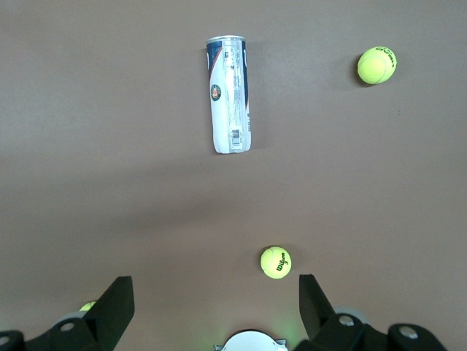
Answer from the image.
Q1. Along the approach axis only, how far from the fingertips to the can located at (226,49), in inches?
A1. 14.5 in.

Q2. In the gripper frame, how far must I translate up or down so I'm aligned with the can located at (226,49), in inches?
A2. Up: 9.7 in.

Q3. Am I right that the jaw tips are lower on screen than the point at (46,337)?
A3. No.

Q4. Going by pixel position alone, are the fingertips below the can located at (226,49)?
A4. Yes.

